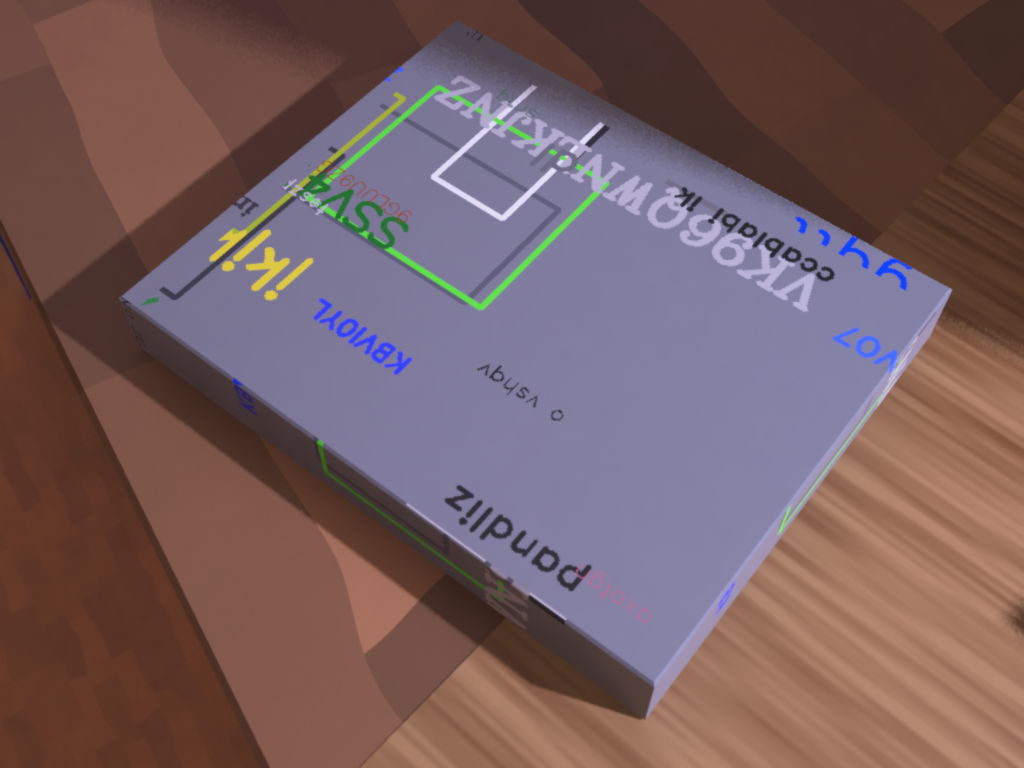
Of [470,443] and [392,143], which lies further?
[392,143]

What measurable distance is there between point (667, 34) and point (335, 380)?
0.649 feet

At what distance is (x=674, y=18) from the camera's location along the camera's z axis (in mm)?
456

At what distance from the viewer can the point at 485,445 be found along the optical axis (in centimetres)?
32.7

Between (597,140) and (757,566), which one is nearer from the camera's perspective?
(757,566)

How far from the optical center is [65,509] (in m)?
1.241

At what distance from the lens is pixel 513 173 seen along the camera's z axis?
1.246 ft

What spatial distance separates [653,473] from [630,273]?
66mm

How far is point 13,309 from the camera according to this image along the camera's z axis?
1.377 meters

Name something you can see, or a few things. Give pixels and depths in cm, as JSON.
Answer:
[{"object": "box", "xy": [542, 348], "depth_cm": 34.4}]

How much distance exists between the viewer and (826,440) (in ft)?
1.077

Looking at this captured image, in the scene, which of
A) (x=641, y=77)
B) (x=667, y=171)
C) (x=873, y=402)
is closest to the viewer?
(x=873, y=402)

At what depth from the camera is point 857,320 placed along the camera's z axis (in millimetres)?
350

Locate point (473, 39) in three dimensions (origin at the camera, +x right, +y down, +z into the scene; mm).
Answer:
(-13, -113, 413)

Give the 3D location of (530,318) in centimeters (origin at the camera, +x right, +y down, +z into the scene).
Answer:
(0.5, -1.8, 34.9)

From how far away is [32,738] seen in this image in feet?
3.655

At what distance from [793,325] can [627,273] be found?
1.92 inches

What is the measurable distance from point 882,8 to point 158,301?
0.283m
